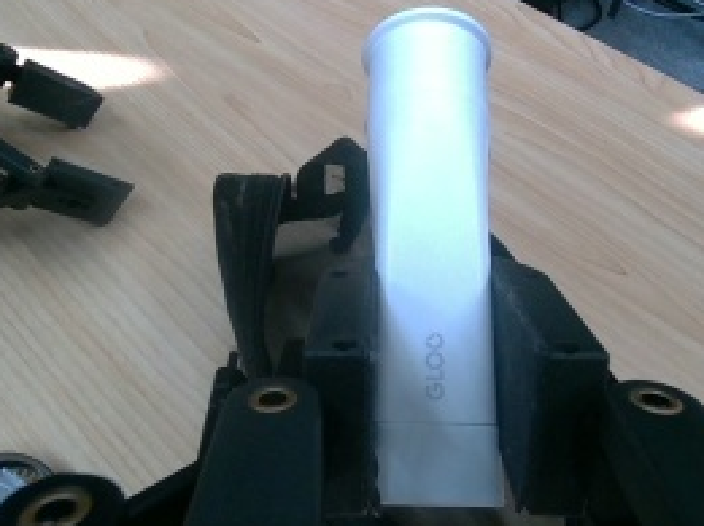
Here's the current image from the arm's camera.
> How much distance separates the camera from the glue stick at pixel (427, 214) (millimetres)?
approx. 110mm
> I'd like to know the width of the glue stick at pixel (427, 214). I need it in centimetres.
approx. 2.1cm
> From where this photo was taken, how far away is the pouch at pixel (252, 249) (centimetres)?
approx. 19.1cm
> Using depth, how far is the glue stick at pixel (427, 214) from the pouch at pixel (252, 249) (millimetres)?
approx. 95mm
